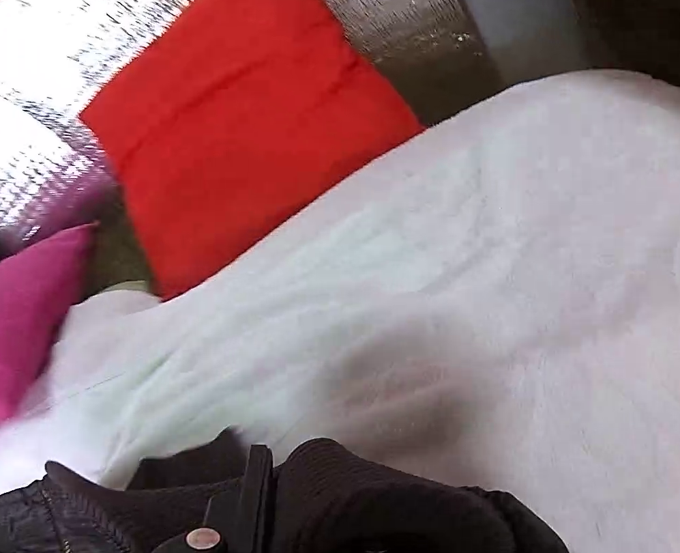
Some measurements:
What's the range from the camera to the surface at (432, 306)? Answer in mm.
258 mm
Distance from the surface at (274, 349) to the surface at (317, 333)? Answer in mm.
38 mm
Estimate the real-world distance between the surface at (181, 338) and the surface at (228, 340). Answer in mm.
78 mm
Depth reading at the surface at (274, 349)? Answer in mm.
305 mm
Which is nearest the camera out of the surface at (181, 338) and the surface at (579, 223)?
the surface at (579, 223)
